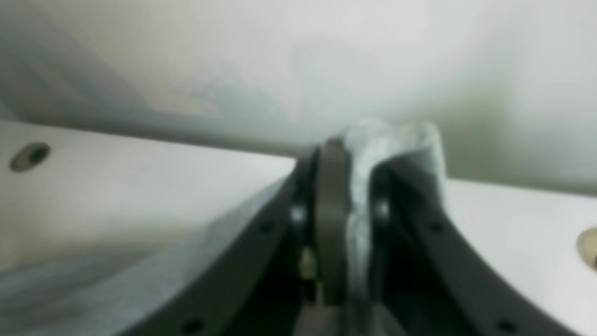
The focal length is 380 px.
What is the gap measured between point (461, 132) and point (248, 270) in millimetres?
530

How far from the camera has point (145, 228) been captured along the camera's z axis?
1.924ft

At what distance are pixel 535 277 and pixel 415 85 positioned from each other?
0.29 metres

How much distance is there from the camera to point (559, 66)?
42.0 centimetres

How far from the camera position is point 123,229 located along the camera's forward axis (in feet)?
1.95

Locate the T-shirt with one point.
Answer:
[48,308]

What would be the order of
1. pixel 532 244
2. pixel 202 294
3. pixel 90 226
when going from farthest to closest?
1. pixel 90 226
2. pixel 532 244
3. pixel 202 294

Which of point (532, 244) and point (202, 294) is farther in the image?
point (532, 244)

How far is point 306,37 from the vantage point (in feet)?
1.73

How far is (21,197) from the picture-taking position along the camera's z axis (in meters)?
0.69

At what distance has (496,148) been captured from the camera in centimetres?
53.1

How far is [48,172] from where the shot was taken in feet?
2.37

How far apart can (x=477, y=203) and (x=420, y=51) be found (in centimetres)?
21.4

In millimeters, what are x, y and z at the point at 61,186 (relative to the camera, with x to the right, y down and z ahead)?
(-387, 33, 689)

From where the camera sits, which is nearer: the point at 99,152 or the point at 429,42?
the point at 429,42

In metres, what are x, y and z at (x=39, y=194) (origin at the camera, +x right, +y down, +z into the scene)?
(-0.421, 0.046, 0.688)

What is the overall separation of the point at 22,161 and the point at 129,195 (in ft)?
0.85

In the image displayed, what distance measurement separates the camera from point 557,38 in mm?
403
